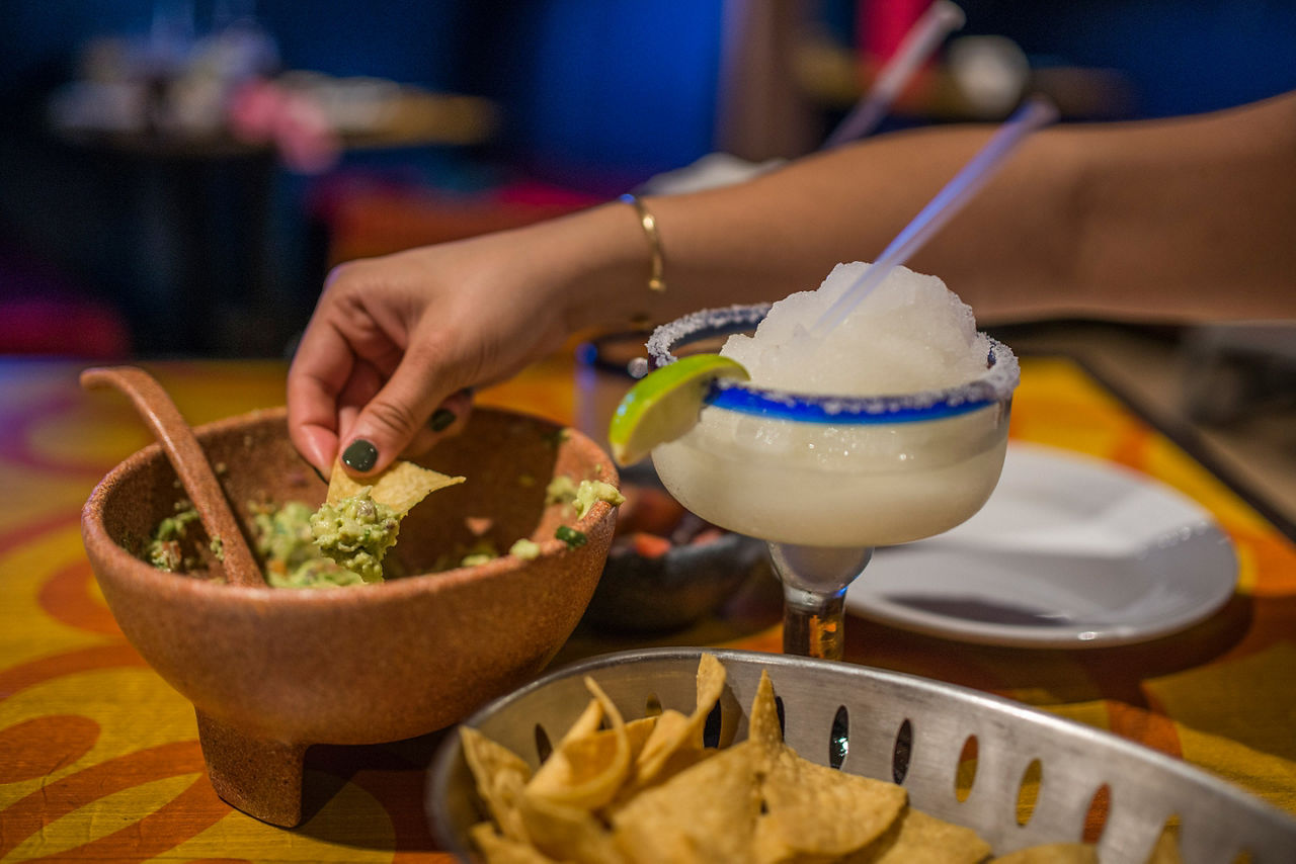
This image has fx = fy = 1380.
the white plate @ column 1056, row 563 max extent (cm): 18.4
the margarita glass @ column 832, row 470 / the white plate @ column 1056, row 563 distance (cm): 29.8
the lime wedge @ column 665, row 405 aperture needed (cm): 2.1
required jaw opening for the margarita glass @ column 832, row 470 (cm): 11.2
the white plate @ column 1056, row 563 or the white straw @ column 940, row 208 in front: white straw
